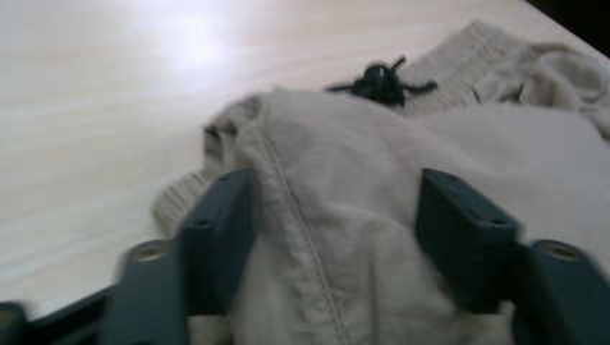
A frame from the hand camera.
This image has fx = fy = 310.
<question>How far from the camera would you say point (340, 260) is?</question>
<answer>Approximately 0.098 meters.</answer>
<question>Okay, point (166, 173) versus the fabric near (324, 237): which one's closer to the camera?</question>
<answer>The fabric near (324, 237).</answer>
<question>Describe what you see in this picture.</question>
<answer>A crumpled greyish-beige piece of cloth with a stitched seam and a black knotted cord or tie lies on a pale surface, with dark gripper fingers in the foreground.</answer>
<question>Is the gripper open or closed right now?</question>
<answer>The gripper is open, with a wide gap between its two fingers.</answer>
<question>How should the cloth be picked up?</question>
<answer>Pinch a raised fold firmly between the fingers and lift slowly, since the cloth is soft and will change shape.</answer>
